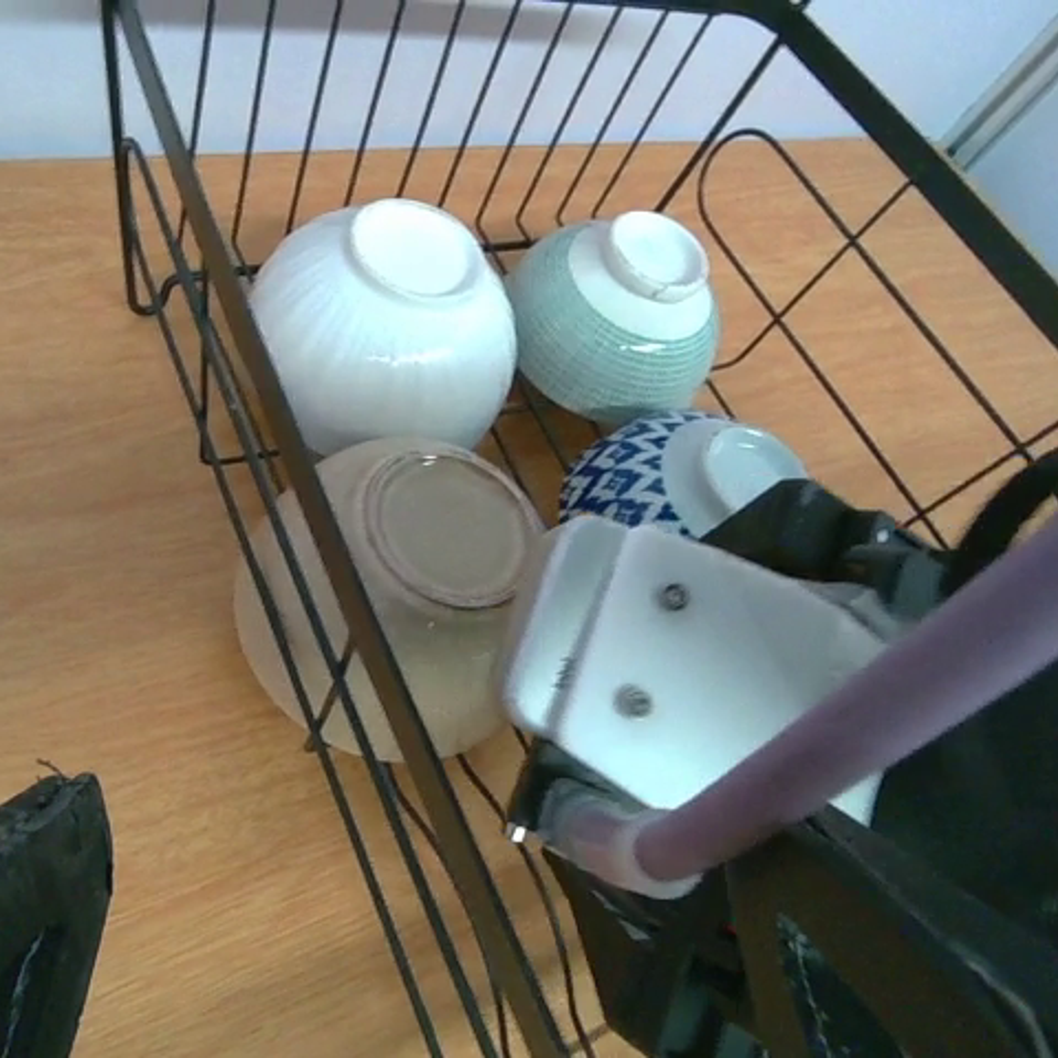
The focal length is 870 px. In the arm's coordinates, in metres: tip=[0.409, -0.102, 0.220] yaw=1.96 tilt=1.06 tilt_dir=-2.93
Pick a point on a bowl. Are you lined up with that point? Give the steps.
Bowl: at (382, 309)
Spot straight below the gripper: (213, 992)
Offset right in the image: about 0.022 m
Offset up in the image: about 0.215 m
Image right, in the arm's axes = (cos(yaw), sin(yaw)) = (cos(1.96), sin(1.96)) = (-0.379, 0.925)
Image up, in the arm's axes = (-sin(yaw), cos(yaw)) = (-0.925, -0.379)
Move = offset right * image right + offset up * image up = 0.022 * (-0.379, 0.925) + 0.215 * (-0.925, -0.379) = (-0.207, -0.061) m
Target = tip + move = (0.409, -0.102) + (-0.207, -0.061) = (0.202, -0.163) m
Distance to move = sqrt((-0.207)^2 + (-0.061)^2) = 0.216 m
Lined up (within 0.02 m)? 0.216 >= 0.02, so no
